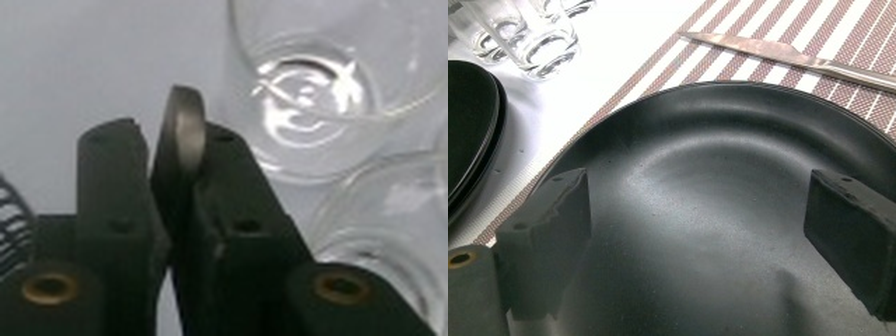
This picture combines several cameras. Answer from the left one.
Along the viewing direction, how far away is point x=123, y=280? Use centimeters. 7.9 centimeters
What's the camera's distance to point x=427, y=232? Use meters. 0.281 meters
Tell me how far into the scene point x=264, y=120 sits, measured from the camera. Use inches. 9.3 inches
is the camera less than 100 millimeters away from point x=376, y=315 yes
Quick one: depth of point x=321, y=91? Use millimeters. 297 millimeters
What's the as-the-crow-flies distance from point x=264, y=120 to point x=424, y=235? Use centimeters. 8.5 centimeters
